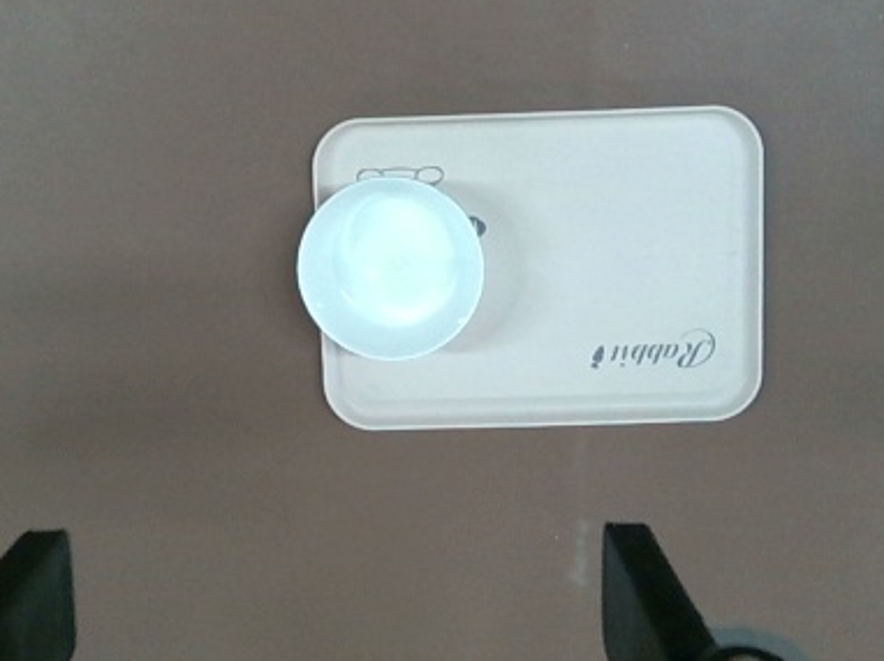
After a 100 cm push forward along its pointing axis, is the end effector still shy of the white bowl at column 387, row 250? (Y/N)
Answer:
N
